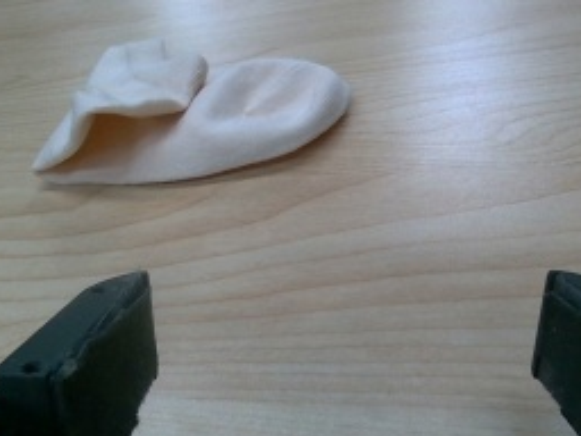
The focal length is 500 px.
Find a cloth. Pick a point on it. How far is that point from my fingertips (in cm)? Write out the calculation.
Where the fingertips would meet: pixel (344, 300), depth: about 11.2 cm
Cloth: pixel (171, 119), depth: about 20.4 cm
Forward = object depth - fingertip depth = 20.4 - 11.2 = 9.2 cm
Right of the fingertips: about -6.4 cm
Down from the fingertips: about -7.0 cm
Straight-line distance = sqrt(forward^2 + right^2 + down^2) = sqrt(9.2^2 + (-6.4)^2 + (-7.0)^2) = 13.2 cm
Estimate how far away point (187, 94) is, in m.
0.21
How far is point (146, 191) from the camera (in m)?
0.19
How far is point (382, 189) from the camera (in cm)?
16.5
